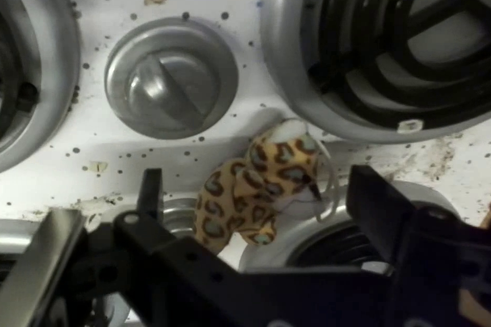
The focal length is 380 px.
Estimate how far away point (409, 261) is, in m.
0.092
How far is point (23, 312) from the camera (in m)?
0.078
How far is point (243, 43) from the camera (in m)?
0.143
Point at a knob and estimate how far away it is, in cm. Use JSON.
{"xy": [171, 70], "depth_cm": 14.3}
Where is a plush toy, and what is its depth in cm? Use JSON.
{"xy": [259, 182], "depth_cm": 15.0}
